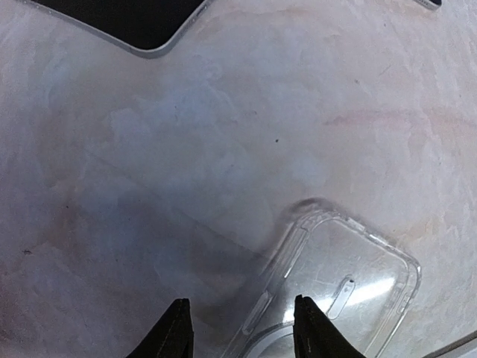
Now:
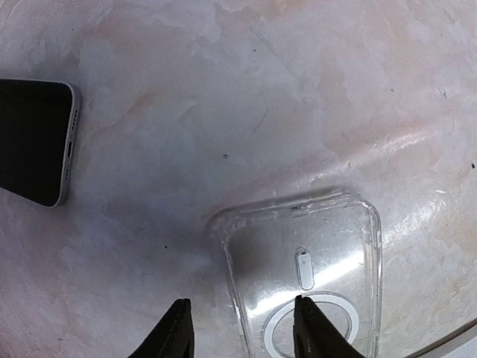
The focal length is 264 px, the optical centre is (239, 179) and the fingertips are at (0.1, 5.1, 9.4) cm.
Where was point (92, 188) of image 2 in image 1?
[208, 53]
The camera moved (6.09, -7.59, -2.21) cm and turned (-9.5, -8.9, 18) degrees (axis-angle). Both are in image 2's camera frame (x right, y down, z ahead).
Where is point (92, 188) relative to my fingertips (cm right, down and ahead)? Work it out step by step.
Same point in image 1: (208, 53)
Lens distortion: noticeable, but triangulation still works here
Without the rotation = (208, 53) rotated by (9.5, 8.9, -18) degrees = (200, 9)
Parallax in y = 9 - 188 = -179 px
Pixels from centre = 9 - 179 = -170 px
Depth = (focal length * move down - pixels from centre * move ahead) / parallax = (264 * (-7.59) - (-170) * (-2.21)) / (-179) = (-2003.76 - 375.7) / (-179) = -2379.46 / (-179) = 13.3 cm
Right of the camera ~ -8.3 cm
Down from the camera ~ 0.5 cm
From the fingertips = (right, down, depth) - fingertips = (-8.3, 0.5, 13.3) - (0.1, 5.1, 9.4) = (-8.4, -4.6, 3.9) cm
Is that point where the fingertips would close? no
